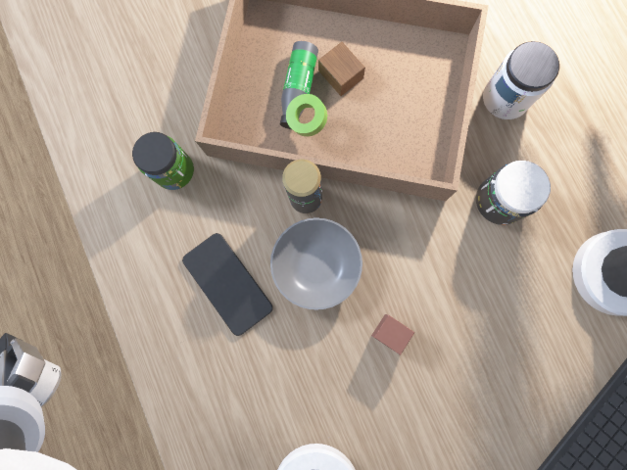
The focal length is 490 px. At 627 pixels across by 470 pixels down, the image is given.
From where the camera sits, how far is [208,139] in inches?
29.46

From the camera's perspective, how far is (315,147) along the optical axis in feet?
2.677

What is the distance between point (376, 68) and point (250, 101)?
22.1cm

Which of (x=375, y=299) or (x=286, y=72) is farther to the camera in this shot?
(x=286, y=72)

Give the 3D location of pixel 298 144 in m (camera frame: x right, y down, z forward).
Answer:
(-0.025, -0.150, 0.818)

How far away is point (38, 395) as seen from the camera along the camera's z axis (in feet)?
1.765

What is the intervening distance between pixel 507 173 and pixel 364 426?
43.1 cm

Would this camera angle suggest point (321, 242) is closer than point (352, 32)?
Yes

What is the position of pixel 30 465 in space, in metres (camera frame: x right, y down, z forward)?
(-0.185, 0.151, 0.323)

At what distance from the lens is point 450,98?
0.820 metres

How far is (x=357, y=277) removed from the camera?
0.749 meters

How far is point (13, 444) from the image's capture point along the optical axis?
1.262 ft

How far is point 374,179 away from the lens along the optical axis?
2.485ft

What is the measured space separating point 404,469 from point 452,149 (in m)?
0.499

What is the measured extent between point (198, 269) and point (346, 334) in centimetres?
25.6

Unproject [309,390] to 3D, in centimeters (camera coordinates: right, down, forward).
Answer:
(-0.7, 24.0, 76.4)

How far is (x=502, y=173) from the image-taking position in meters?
0.702

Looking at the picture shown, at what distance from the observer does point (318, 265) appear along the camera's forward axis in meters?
0.787

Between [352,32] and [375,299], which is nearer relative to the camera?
[375,299]

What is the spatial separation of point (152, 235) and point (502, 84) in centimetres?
59.4

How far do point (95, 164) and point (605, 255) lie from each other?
32.48 inches
